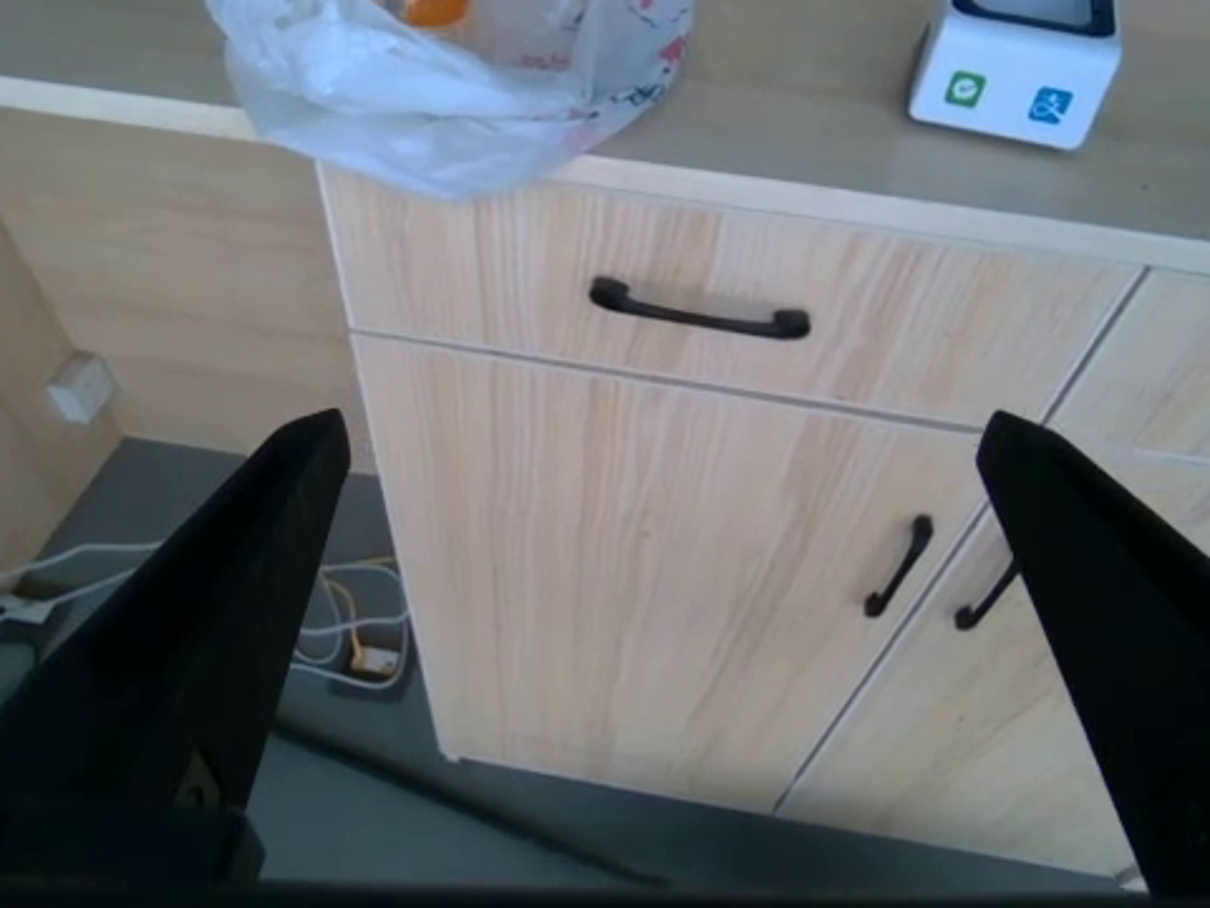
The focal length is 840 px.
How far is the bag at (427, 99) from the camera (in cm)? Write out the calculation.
True size ≈ 19.8 cm
Endpoints: (240, 99), (659, 99)
Size in the image = 659 - 240 = 419 px
Depth = focal length * true size / size in the image = 840 * 19.8 / 419 = 39.7 cm
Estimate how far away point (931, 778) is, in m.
0.908
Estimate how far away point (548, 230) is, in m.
0.459
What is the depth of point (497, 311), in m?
0.508
